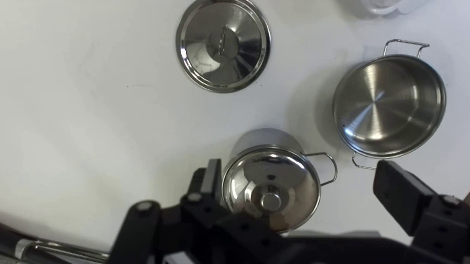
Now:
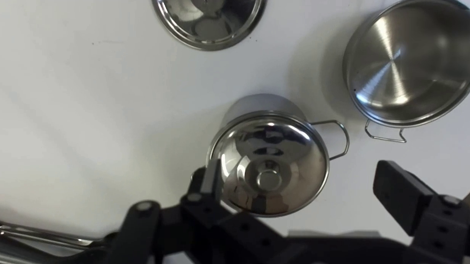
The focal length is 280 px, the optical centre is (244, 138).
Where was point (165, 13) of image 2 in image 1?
[189, 66]
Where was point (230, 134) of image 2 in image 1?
[239, 163]
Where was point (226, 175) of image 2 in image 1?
[235, 197]
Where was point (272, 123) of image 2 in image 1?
[274, 155]
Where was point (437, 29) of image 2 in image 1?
[408, 79]
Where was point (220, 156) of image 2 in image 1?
[230, 181]
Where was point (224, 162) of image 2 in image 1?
[233, 185]
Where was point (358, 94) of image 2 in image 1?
[347, 129]
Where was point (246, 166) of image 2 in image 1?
[252, 190]
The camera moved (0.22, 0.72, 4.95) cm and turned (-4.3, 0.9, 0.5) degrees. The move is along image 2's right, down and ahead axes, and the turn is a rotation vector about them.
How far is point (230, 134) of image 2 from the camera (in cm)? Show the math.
Same point in image 1: (239, 163)
Lens distortion: small
Without the rotation = (239, 163) rotated by (4.3, -0.9, -0.5) degrees = (235, 142)
Disparity in y = 142 - 134 = 8 px, too small to triangulate
Depth ~ 22.2 cm
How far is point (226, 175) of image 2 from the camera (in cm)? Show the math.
Same point in image 1: (235, 197)
Lens distortion: small
Without the rotation = (235, 197) rotated by (4.3, -0.9, -0.5) degrees = (231, 175)
Disparity in x = 231 - 226 = 5 px, too small to triangulate
Depth ~ 22.7 cm
